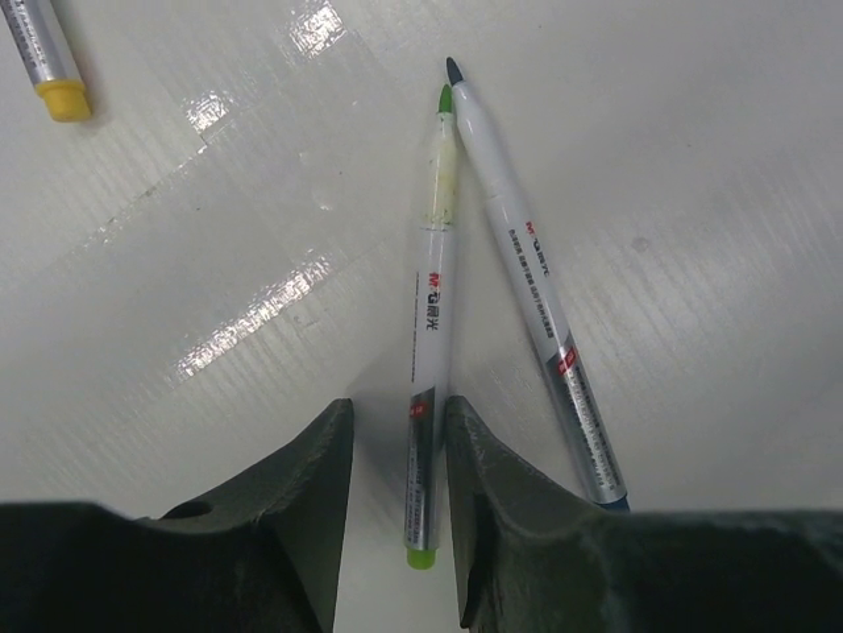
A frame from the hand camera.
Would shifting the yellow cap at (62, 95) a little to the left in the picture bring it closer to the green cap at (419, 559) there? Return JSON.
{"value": "no"}
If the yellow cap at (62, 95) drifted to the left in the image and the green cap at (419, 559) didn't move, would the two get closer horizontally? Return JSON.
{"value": "no"}
